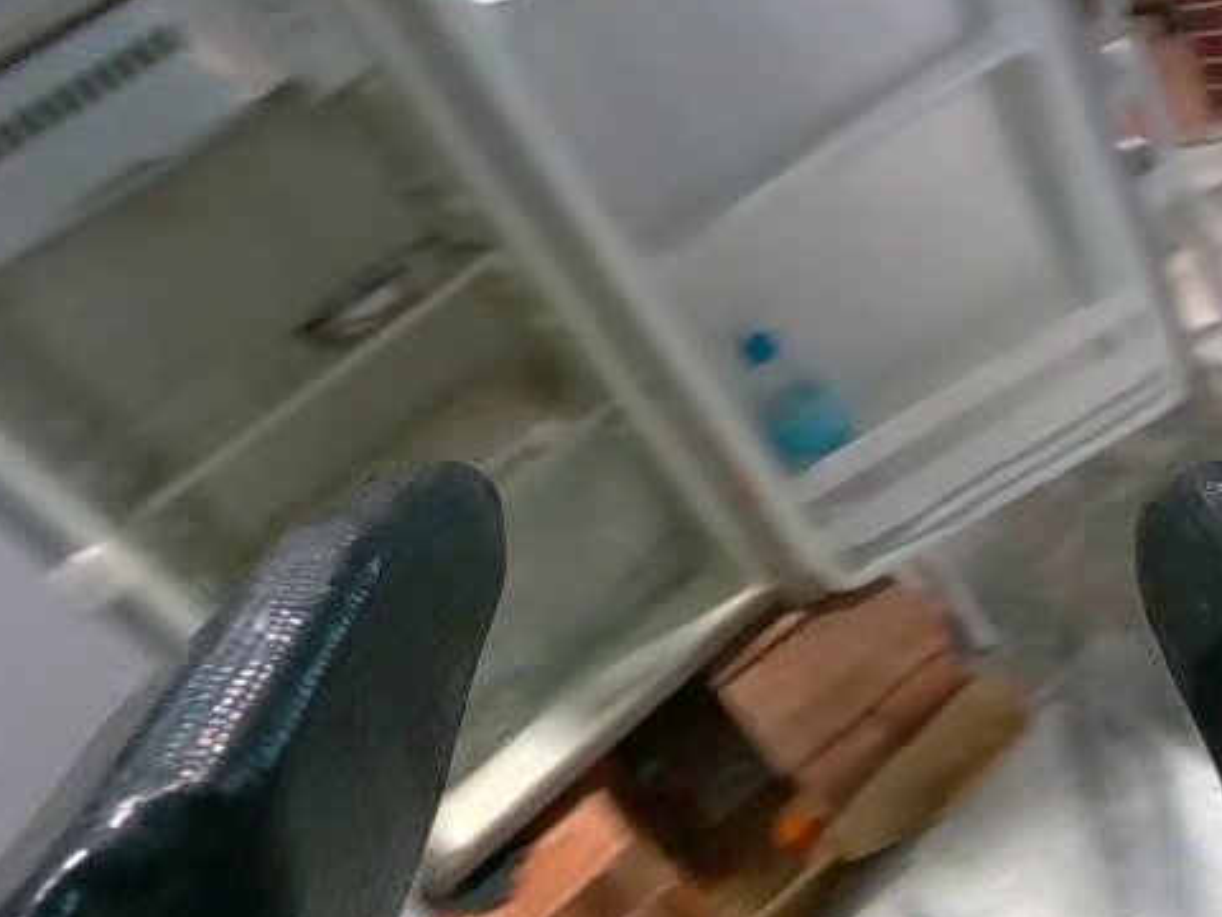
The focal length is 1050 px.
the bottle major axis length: 117 mm
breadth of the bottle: 53 mm
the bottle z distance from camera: 871 mm
